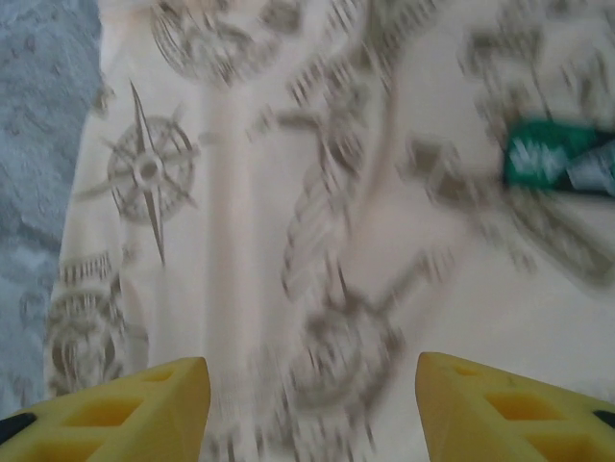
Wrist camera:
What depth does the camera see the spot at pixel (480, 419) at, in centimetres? 6.1 centimetres or so.
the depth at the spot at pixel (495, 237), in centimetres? I'd estimate 17.7 centimetres.
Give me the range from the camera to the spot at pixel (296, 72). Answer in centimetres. The camera is 22.1 centimetres from the spot at pixel (296, 72).
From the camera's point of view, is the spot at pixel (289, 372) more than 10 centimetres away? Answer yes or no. Yes.
